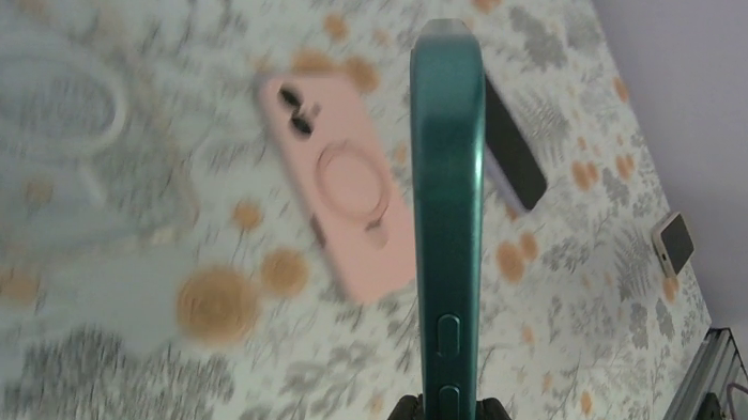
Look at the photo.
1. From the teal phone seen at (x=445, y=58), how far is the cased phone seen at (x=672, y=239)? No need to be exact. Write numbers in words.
seven hundred fifty-nine millimetres
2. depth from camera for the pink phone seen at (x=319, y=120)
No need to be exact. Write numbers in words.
two hundred ninety-eight millimetres
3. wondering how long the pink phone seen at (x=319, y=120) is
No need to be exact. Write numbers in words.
one hundred fifty-two millimetres
